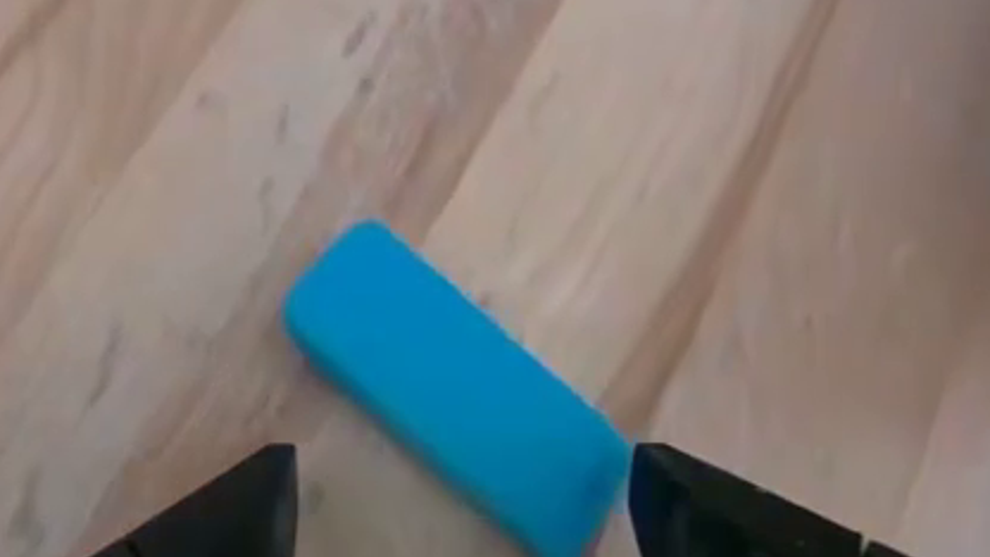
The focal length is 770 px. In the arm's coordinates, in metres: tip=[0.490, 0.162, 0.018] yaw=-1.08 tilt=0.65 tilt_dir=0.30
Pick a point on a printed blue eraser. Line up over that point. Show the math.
Printed blue eraser: at (398, 339)
Going straight down, the gripper lands at: (462, 471)
Offset right in the picture ≈ -0.011 m
Offset up in the picture ≈ 0.018 m
Picture right, in the arm's axes = (cos(yaw), sin(yaw)) = (cos(-1.08), sin(-1.08)) = (0.471, -0.882)
Picture up, in the arm's axes = (-sin(yaw), cos(yaw)) = (0.882, 0.471)
Move = offset right × picture right + offset up × picture up = -0.011 × (0.471, -0.882) + 0.018 × (0.882, 0.471) = (0.011, 0.018) m
New position = tip + move = (0.490, 0.162) + (0.011, 0.018) = (0.501, 0.180) m
Distance to move = √(0.011² + 0.018²) = 0.021 m
Already lined up (within 0.02 m)? 0.021 ≥ 0.02, so no
